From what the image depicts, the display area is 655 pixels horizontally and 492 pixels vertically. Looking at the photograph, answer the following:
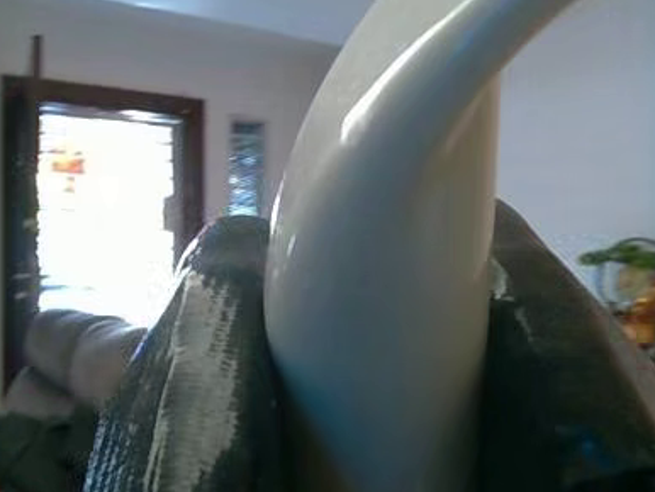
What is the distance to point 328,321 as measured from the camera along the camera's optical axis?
61mm

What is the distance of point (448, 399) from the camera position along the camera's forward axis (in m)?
0.06

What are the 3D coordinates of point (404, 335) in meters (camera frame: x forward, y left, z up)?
(0.059, -0.007, -0.008)

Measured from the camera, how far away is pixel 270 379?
2.57 inches

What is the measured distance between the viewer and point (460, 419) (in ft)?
0.21

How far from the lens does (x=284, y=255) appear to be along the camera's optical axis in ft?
0.21

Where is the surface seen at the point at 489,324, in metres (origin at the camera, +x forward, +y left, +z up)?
(0.064, -0.015, -0.007)

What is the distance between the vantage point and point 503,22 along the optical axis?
0.09 metres

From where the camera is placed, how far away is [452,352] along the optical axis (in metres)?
0.06

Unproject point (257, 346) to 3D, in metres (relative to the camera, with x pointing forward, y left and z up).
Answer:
(0.067, 0.007, -0.010)

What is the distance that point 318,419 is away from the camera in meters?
0.07

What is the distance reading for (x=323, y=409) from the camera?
0.07 meters
